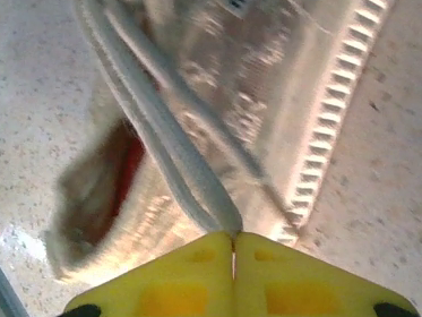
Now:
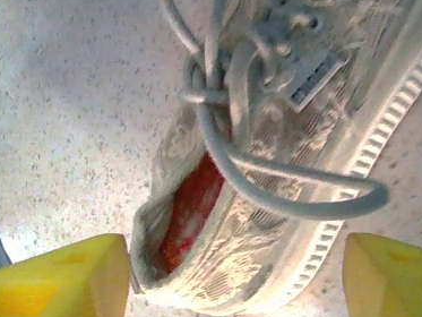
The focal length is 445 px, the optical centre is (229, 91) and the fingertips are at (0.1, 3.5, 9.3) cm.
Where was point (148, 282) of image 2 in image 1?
[70, 262]
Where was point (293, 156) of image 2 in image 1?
[240, 76]
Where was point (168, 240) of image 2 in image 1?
[116, 207]
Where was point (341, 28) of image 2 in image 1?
out of view
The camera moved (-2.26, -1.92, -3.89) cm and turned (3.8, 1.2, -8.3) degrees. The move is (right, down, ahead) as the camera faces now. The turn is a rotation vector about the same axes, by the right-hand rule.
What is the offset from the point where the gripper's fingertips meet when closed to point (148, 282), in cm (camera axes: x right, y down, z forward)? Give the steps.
In image 1: (70, 262)
Lens distortion: small
Corrected for the turn = (70, 262) rotated by (-3.8, -1.2, 8.3) degrees = (29, 272)
Parallax in x = 29 - 148 = -119 px
Pixels from centre = 29 - 229 = -200 px
Depth = (focal length · move right - pixels from centre · move ahead) / parallax = (445 · (-2.26) - (-200) · (-3.89)) / (-119) = (-1005.7 - 778) / (-119) = -1783.7 / (-119) = 15.0 cm
Right of the camera = (x - centre x) · depth / focal length = (148 - 229) · 15.0 / 445 = -2.7 cm
Down from the camera = (y - centre y) · depth / focal length = (282 - 91) · 15.0 / 445 = 6.4 cm
Offset = (right, down, depth) - fingertips = (-2.7, 6.4, 15.0) - (0.1, 3.5, 9.3) = (-2.8, 2.9, 5.7) cm
Between the fingers? no
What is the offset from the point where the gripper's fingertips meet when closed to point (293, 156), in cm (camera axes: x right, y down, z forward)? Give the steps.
In image 1: (240, 76)
Lens distortion: small
Corrected for the turn = (240, 76) rotated by (-3.8, -1.2, 8.3) degrees = (231, 106)
Parallax in x = 231 - 293 = -62 px
Pixels from centre = 231 - 229 = 2 px
Depth = (focal length · move right - pixels from centre · move ahead) / parallax = (445 · (-2.26) - 2 · (-3.89)) / (-62) = (-1005.7 - (-7.78)) / (-62) = -997.92 / (-62) = 16.1 cm
Right of the camera = (x - centre x) · depth / focal length = (293 - 229) · 16.1 / 445 = 2.3 cm
Down from the camera = (y - centre y) · depth / focal length = (156 - 91) · 16.1 / 445 = 2.4 cm
Offset = (right, down, depth) - fingertips = (2.3, 2.4, 16.1) - (0.1, 3.5, 9.3) = (2.2, -1.1, 6.8) cm
Between the fingers? no
